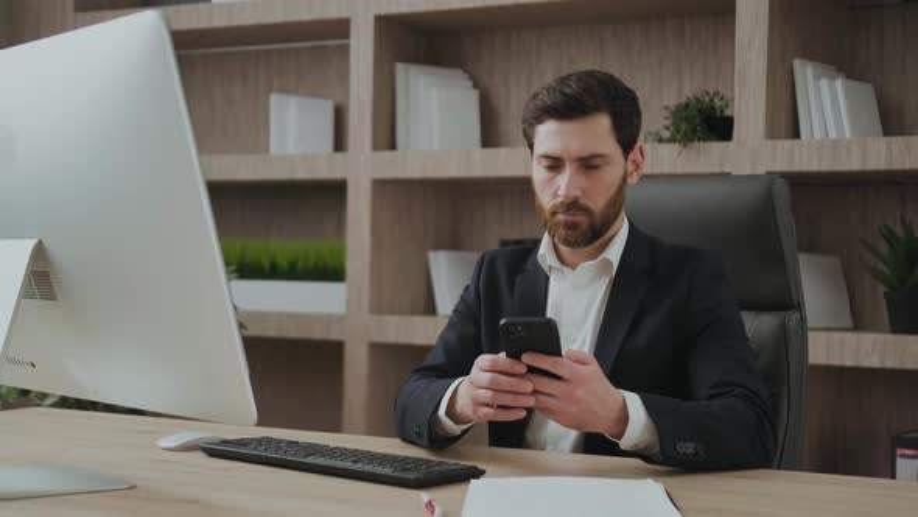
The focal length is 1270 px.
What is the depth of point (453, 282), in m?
3.609
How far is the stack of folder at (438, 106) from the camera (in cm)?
358.4
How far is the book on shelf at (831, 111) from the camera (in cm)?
303.7
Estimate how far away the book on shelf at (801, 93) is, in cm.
307.6
